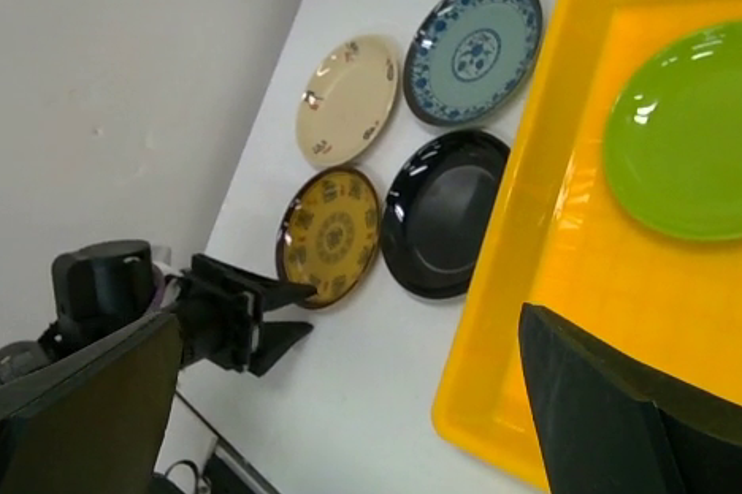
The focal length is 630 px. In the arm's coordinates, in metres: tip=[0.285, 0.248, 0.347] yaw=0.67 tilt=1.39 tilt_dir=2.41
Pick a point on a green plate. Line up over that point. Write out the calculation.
Green plate: pixel (733, 127)
Going straight down, the gripper lands at: (729, 448)
Error right in the image: about 0.053 m
Error up in the image: about 0.192 m
Image right, in the arm's axes = (cos(yaw), sin(yaw)) = (cos(0.67), sin(0.67)) = (0.784, 0.621)
Image up, in the arm's axes = (-sin(yaw), cos(yaw)) = (-0.621, 0.784)
Move = error right * image right + error up * image up = 0.053 * (0.784, 0.621) + 0.192 * (-0.621, 0.784) = (-0.078, 0.183) m
New position = tip + move = (0.285, 0.248) + (-0.078, 0.183) = (0.207, 0.431) m
Length of the move = sqrt((-0.078)^2 + 0.183^2) = 0.199 m
Lined up already (within 0.02 m)? 0.199 >= 0.02, so no
